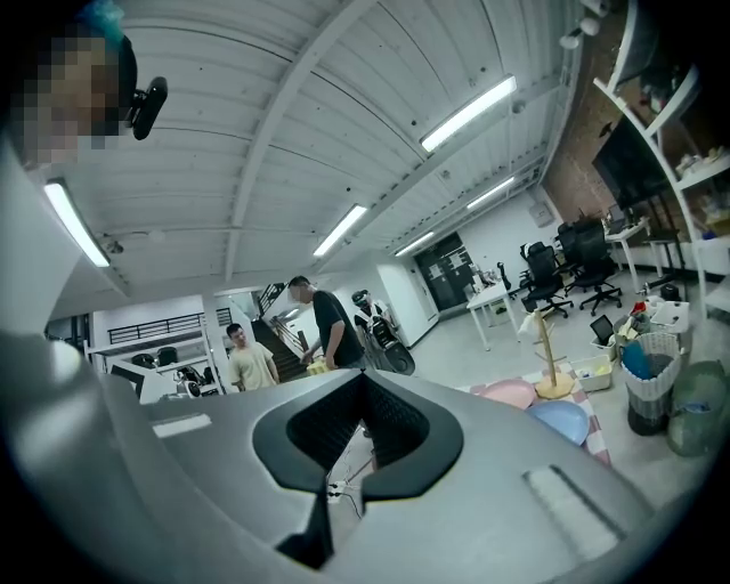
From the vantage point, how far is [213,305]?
2480 millimetres

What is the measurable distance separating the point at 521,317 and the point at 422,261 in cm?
365.6

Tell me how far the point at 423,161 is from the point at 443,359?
3180 millimetres

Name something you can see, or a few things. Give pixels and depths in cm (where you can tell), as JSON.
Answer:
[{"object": "blue plate", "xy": [562, 420]}, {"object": "pink plate", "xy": [509, 394], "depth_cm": 53.8}]

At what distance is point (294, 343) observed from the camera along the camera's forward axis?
15.758 feet

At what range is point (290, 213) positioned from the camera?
219.4 centimetres

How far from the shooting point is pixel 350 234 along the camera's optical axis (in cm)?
309.4

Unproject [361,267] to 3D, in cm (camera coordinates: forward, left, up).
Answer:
(473.1, 14.8, 53.2)

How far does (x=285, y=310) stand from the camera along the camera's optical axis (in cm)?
470.0

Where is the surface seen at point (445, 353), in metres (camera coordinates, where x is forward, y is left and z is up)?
(2.933, -1.470, -1.236)

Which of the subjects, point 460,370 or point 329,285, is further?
point 329,285

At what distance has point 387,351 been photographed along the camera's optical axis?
6.811ft

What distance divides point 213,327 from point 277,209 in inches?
91.13

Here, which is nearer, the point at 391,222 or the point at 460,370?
the point at 460,370

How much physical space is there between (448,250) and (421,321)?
2.428 m

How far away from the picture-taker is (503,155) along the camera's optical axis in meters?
2.300

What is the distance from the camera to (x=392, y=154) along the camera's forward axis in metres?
1.849
